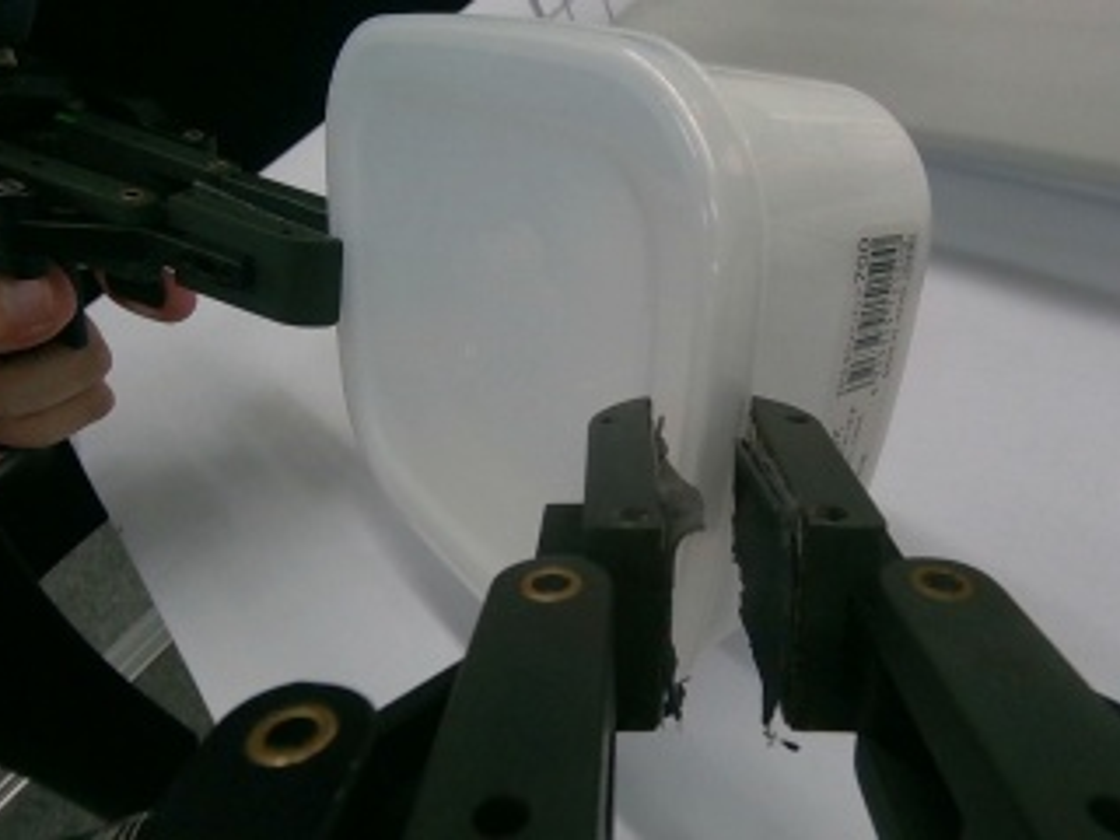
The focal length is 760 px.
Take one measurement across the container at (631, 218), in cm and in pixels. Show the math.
Physical size ~ 13.7 cm
Opposite edges: (349, 266), (889, 411)
Size in the image = sqrt((889 - 349)**2 + (411 - 266)**2) = 559 px
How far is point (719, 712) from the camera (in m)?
0.192
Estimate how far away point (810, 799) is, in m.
0.174
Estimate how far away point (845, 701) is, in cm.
7.9
